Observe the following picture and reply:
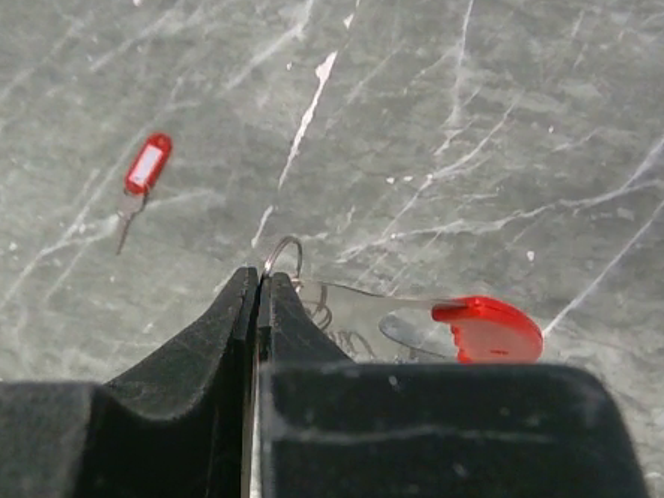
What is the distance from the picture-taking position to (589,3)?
1.158ft

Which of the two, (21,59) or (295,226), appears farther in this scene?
(21,59)

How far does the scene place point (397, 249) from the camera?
1.196 ft

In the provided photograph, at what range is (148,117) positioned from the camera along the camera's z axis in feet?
1.401

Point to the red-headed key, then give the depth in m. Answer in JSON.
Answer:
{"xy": [144, 172], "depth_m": 0.416}

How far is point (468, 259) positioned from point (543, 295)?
45 mm

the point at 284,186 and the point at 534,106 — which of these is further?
the point at 284,186

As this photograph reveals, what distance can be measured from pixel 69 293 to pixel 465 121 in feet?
0.998

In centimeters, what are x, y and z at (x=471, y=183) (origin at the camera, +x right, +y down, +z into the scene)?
(8.3, -4.0, 35.8)

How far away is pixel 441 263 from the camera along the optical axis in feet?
1.170

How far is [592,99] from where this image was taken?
0.346m

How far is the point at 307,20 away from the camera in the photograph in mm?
403

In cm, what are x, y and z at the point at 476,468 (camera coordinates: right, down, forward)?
(0.7, 1.1, 3.2)

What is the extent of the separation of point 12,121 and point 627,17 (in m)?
0.455

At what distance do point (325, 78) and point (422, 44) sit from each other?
0.067 metres

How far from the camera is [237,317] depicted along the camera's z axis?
4.21 inches

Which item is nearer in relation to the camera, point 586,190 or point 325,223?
point 586,190

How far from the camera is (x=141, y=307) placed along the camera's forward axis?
40.7 centimetres
